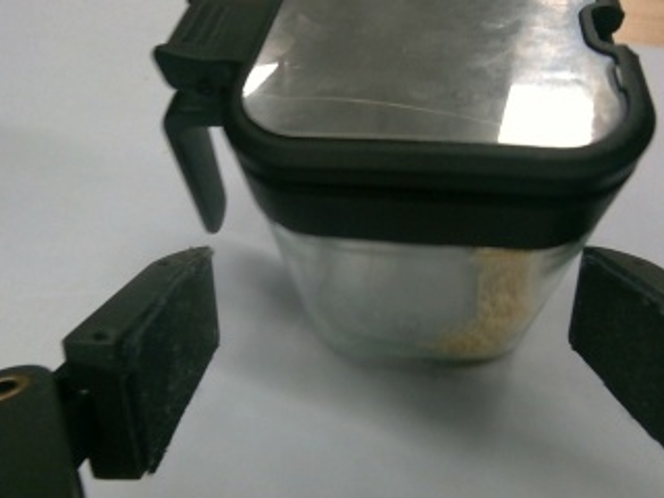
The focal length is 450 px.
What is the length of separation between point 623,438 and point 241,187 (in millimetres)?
157

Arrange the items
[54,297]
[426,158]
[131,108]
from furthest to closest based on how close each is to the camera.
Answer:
[131,108] → [54,297] → [426,158]

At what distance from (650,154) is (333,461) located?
0.164m

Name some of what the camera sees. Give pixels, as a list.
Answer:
- clear glass container [407,301]
- latch [200,156]
- black-rimmed lid [438,71]

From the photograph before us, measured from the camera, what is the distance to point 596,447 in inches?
4.68

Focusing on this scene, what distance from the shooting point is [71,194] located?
19.8cm

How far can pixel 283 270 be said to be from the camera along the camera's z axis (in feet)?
0.536

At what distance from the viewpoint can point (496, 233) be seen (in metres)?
0.080

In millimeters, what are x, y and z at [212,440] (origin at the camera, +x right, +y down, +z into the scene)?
(-35, 57, 135)

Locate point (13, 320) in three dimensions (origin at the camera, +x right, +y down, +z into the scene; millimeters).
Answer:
(-114, 26, 167)

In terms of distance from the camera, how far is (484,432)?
125mm

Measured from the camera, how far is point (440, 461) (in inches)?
4.84

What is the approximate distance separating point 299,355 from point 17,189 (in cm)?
15.2

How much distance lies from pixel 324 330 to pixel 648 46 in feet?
0.679

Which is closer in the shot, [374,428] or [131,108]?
[374,428]

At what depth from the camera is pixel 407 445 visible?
12.7 cm

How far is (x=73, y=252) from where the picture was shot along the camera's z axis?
7.12 inches

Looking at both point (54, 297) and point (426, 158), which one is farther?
point (54, 297)
